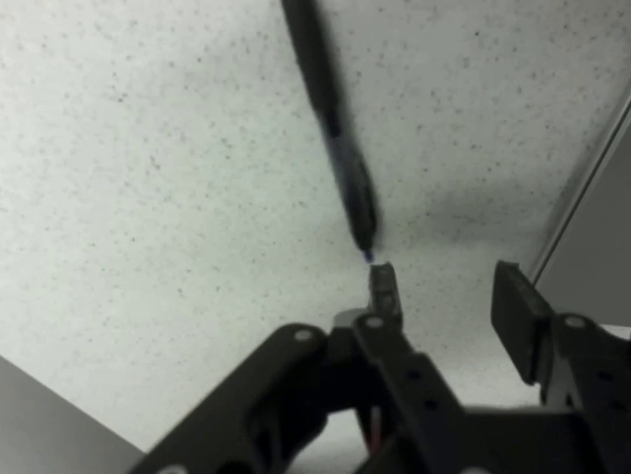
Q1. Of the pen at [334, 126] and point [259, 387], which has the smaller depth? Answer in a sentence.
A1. From the camera's viewpoint, the closer of the pen at [334, 126] and point [259, 387] is point [259, 387].

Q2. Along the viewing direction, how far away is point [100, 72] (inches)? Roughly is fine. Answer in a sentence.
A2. The distance between the lens and point [100, 72] is 8 in.

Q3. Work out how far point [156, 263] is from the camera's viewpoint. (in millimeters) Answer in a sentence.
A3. Point [156, 263] is at a depth of 261 mm.

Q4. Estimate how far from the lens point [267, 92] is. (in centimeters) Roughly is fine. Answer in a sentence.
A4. Looking through the camera, point [267, 92] is about 19 cm away.

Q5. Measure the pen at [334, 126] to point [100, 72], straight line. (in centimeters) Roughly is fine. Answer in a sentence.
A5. The Euclidean distance from the pen at [334, 126] to point [100, 72] measures 9 cm.

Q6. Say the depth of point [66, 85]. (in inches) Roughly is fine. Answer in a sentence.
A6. From the viewpoint of this photo, point [66, 85] is 8 in away.

